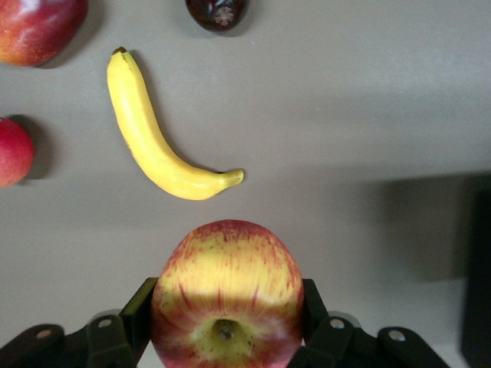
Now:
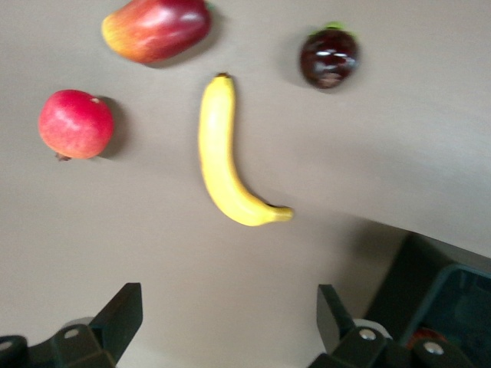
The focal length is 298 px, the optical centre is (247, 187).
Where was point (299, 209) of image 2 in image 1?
[250, 168]
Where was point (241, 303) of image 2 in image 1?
hidden
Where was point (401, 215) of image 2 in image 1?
[355, 140]
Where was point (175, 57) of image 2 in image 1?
[68, 49]
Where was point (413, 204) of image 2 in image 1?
[362, 124]
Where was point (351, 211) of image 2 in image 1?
[303, 152]
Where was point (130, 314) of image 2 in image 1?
on the gripper
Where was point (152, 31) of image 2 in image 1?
[20, 22]
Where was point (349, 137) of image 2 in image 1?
[274, 76]
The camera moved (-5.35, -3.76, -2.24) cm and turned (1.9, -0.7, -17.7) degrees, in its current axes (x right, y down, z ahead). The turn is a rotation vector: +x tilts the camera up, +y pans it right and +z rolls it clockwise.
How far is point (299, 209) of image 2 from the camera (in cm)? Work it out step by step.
Same point in image 1: (250, 168)
Lens distortion: small
Corrected for the turn = (250, 168) rotated by (-1.9, 0.7, 17.7) degrees = (258, 180)
Parallax in x = 258 − 299 = -41 px
Pixels from centre = 258 − 247 = 11 px
Depth = (focal length × move right − pixels from centre × move ahead) ÷ parallax = (298 × (-5.35) − 11 × (-2.24)) ÷ (-41) = (-1594.3 − (-24.64)) ÷ (-41) = -1569.66 ÷ (-41) = 38.3 cm
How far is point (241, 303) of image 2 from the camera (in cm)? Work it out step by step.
Same point in image 1: hidden, so can't triangulate
Depth by eye ≈ 42.8 cm
